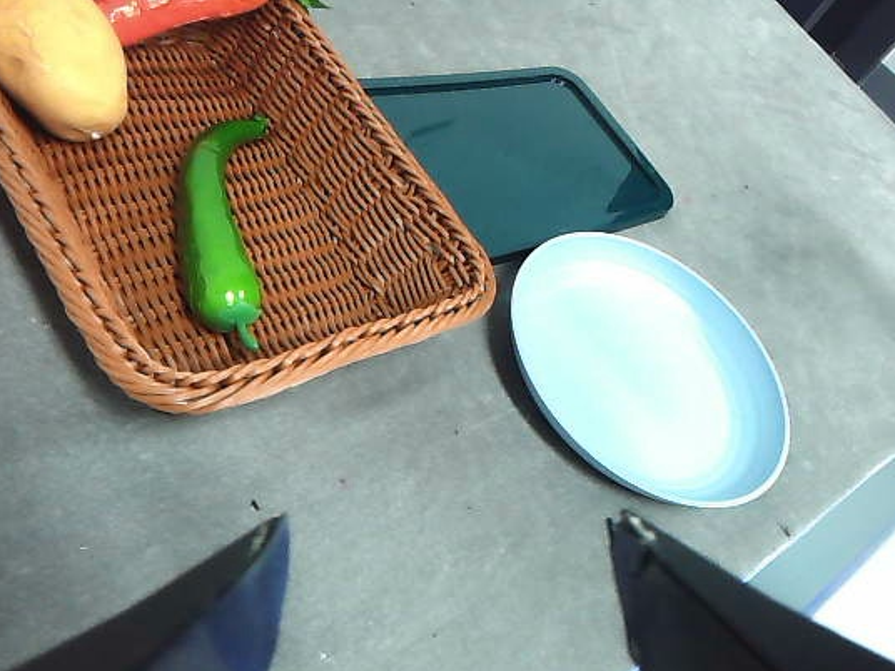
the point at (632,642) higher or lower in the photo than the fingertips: lower
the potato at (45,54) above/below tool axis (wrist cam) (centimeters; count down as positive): -9.1
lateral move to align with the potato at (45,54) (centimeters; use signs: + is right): -18.0
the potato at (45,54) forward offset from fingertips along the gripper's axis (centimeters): 25.1
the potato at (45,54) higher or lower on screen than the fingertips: higher
